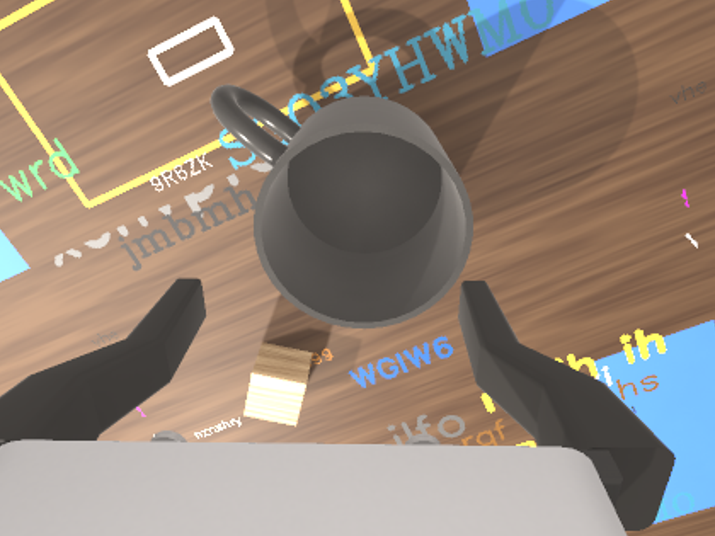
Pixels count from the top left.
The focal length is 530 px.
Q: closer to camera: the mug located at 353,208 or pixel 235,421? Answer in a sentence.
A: The mug located at 353,208 is nearer the lens.
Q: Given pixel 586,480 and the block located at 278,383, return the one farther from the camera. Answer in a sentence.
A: The more distant is the block located at 278,383.
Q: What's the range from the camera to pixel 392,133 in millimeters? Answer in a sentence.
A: Its depth is about 190 mm.
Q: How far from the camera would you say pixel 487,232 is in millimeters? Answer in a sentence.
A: I'd say 287 mm.
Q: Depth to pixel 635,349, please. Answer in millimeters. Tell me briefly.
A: 317 mm, roughly.
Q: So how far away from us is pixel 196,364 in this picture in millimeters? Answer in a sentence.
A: That's 328 mm.
